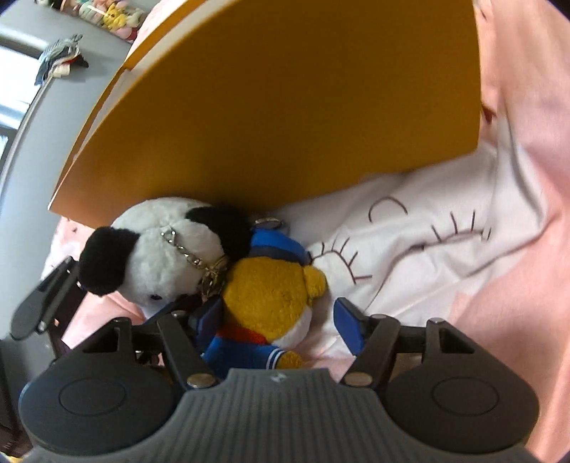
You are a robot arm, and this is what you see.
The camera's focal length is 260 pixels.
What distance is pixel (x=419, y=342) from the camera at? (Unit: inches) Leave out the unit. 3.2
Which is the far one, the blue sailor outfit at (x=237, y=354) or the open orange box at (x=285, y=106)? blue sailor outfit
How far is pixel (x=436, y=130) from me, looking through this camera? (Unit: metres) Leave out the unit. 0.094
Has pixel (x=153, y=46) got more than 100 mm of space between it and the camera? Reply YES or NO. YES
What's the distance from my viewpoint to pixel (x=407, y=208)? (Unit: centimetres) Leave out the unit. 13.5
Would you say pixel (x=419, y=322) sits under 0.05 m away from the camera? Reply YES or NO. NO
